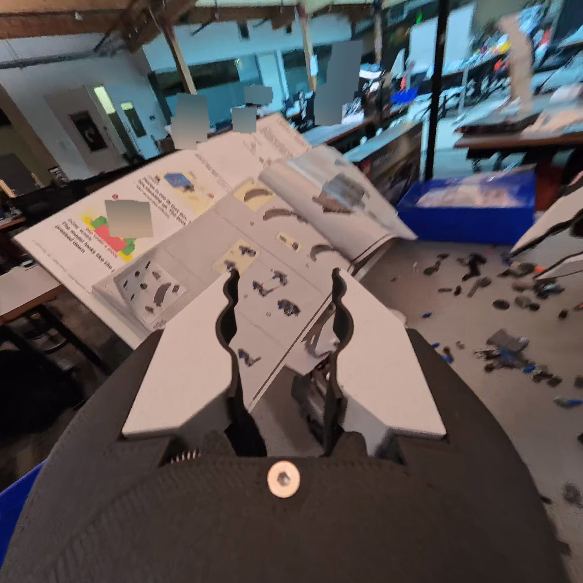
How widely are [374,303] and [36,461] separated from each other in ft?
6.456

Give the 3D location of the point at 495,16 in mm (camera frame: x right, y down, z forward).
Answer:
(3519, -4763, 4721)

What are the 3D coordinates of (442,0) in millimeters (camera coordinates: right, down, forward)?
(668, -1290, 1205)

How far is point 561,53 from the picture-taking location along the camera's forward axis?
153.89 inches

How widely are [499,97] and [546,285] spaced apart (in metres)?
6.461

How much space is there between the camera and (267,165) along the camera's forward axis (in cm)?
38.3

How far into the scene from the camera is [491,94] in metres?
5.033

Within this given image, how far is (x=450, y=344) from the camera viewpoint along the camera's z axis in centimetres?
45.9

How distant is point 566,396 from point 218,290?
1.611 ft

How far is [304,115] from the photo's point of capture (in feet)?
12.022

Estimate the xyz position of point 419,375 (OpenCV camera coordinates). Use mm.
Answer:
(36, 24, 75)

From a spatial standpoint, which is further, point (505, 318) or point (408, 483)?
point (505, 318)

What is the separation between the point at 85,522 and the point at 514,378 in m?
0.511

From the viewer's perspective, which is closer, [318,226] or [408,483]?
[408,483]

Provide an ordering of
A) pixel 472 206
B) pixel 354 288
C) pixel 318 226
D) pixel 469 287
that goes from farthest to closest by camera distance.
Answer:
pixel 472 206
pixel 469 287
pixel 318 226
pixel 354 288

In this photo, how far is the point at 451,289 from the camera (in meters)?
0.566

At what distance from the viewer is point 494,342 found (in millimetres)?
435

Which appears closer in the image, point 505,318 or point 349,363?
point 349,363

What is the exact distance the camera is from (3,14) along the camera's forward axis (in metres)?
4.053

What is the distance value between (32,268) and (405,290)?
6.585 ft

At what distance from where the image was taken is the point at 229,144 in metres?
0.404

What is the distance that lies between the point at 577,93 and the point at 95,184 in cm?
365.8

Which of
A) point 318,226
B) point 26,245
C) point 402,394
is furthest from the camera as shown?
point 318,226
